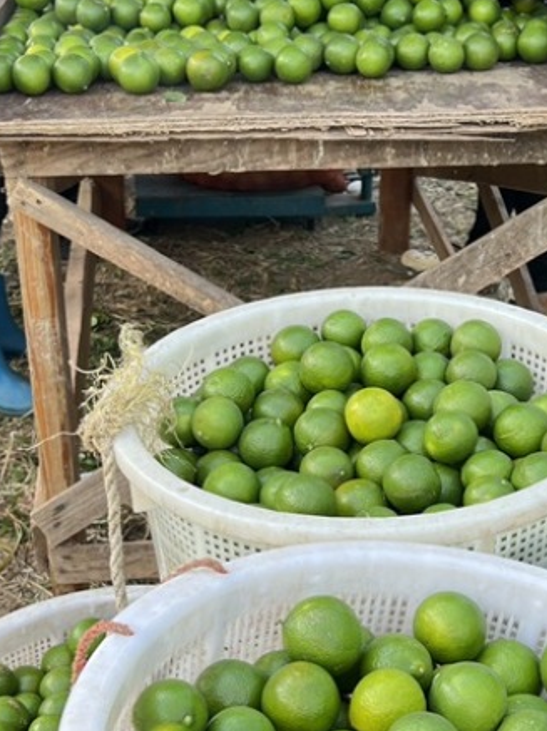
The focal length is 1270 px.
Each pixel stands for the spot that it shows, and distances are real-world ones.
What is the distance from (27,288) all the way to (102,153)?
19.2 inches

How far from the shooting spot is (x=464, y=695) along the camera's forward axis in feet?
6.19

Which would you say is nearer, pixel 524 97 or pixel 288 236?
pixel 524 97

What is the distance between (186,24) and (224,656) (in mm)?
2491

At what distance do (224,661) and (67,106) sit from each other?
2019 millimetres

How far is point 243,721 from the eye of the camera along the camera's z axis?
1.84m

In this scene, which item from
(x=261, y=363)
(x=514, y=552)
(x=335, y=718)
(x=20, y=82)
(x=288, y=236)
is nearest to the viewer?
(x=335, y=718)

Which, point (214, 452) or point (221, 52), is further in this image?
point (221, 52)

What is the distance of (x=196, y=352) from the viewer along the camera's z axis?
9.89 ft

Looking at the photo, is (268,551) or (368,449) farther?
(368,449)

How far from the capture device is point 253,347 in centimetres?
313

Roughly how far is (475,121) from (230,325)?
89 cm

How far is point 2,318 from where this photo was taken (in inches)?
215

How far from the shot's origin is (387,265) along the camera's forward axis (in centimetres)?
638

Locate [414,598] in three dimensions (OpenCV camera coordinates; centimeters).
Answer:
(24, 40, 215)

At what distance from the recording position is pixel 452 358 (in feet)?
9.83

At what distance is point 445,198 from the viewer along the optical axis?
7.60 m

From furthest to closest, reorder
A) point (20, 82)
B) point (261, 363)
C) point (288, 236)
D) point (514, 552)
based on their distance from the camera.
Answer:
point (288, 236)
point (20, 82)
point (261, 363)
point (514, 552)

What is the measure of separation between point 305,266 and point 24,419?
74.7 inches

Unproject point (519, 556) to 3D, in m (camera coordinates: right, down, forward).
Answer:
(0.48, 0.37, 2.44)

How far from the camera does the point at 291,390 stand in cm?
288

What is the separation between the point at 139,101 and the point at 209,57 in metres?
0.24

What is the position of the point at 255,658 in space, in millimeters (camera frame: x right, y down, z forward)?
(-31, 496, 2122)
